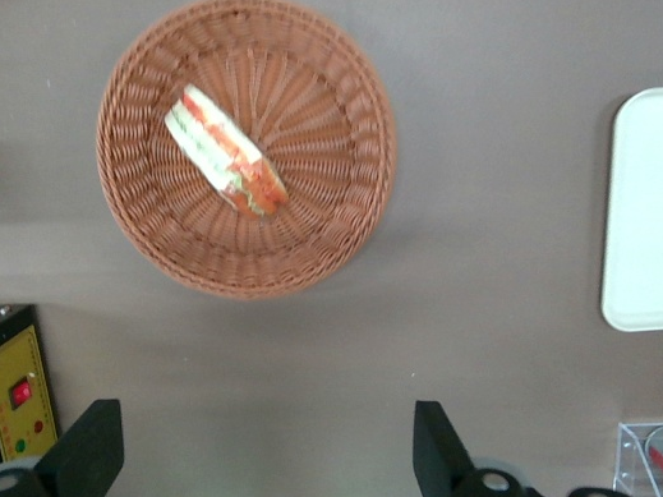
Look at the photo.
Prompt: Tell me by how much the reddish-brown wicker basket at pixel (330,212) is farther from the camera than the sandwich at pixel (228,168). [m]
Response: 0.117

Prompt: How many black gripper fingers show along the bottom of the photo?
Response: Two gripper fingers

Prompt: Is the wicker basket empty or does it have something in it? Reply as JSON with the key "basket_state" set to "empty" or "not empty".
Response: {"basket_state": "not empty"}

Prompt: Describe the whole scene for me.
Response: A round brown wicker basket with a sandwich inside sits on a plain grey surface. A white tray-like object is partly in view on the right, and a yellow panel with a red switch is at the left edge. Black gripper parts reach in from the bottom, with a clear plastic object in the lower right corner.

